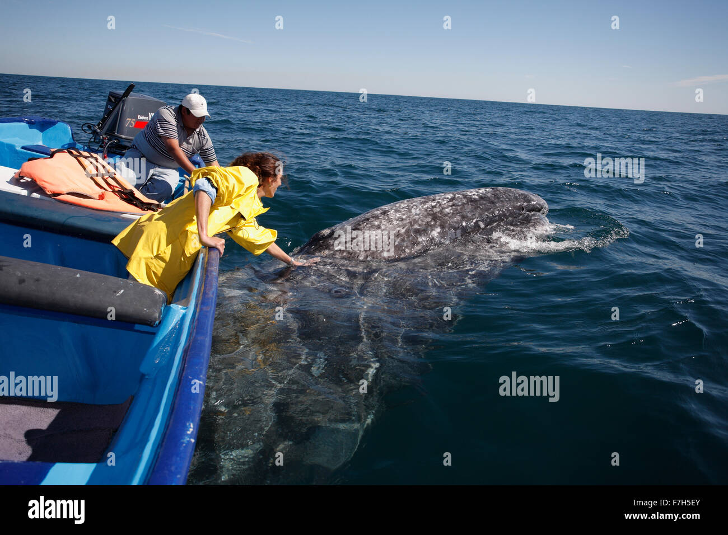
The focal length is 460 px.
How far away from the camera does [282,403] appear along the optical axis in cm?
351

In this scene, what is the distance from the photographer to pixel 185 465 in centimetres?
187

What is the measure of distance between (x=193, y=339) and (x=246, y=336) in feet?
5.32

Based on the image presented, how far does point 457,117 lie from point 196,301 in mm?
42744

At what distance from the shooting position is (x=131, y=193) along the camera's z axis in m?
5.29

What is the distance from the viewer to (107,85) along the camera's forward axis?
2849 inches

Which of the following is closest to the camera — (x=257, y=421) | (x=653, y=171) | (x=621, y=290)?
(x=257, y=421)

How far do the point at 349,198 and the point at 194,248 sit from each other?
643 centimetres

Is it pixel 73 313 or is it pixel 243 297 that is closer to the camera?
pixel 73 313

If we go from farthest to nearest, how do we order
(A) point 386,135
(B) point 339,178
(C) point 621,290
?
1. (A) point 386,135
2. (B) point 339,178
3. (C) point 621,290

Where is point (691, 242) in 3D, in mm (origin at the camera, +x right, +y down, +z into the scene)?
(5988, -455, 8352)

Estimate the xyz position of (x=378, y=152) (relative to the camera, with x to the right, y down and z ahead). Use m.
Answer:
(0.52, -4.21, 16.72)

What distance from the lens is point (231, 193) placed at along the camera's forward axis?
3928 mm

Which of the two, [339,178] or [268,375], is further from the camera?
[339,178]

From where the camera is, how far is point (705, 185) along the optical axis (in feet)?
46.2

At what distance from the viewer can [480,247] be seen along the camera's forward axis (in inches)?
256

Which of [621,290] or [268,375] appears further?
[621,290]

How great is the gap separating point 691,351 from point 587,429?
1.99 metres

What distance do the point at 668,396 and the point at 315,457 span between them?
2993 millimetres

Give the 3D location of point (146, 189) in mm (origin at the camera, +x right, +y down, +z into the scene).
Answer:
(-2895, -1040, 6086)

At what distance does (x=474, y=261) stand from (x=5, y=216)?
519cm

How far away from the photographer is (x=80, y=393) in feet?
11.0

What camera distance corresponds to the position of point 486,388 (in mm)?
3945
